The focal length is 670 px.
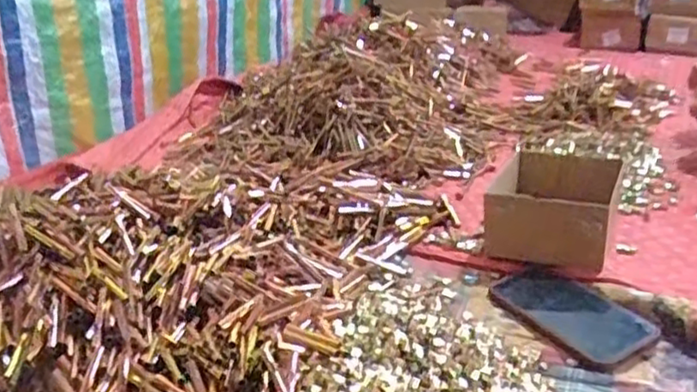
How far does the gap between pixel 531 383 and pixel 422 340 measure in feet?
0.312

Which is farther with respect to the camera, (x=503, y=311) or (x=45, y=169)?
(x=45, y=169)

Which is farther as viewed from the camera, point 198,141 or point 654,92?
point 654,92

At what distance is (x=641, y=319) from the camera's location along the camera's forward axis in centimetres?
59.9

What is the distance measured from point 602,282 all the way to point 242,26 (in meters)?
0.935

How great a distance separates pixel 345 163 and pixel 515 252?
29.1 centimetres

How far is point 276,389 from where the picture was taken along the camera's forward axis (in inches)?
19.69

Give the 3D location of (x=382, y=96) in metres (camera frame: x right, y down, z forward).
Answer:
(0.051, -0.152, 1.023)

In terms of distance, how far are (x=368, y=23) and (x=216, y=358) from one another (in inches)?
28.94

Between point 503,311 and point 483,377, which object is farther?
point 503,311

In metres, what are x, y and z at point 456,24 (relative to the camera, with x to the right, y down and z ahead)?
(0.247, -0.391, 1.535)

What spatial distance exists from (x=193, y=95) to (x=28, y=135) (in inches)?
13.36

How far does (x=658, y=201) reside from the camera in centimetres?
86.4

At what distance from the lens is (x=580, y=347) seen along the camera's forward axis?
588 mm

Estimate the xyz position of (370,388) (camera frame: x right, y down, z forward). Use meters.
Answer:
(0.017, 0.146, 0.512)

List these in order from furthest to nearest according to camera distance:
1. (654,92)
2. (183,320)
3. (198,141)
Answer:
(654,92) > (198,141) > (183,320)

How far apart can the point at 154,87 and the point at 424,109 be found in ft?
1.575

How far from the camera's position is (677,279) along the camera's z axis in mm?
693

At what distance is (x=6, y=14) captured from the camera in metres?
0.913

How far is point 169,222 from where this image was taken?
723 mm

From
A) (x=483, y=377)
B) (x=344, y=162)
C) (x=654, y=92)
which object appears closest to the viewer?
(x=483, y=377)

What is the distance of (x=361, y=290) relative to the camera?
70.0 cm

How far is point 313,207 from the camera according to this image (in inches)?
32.76
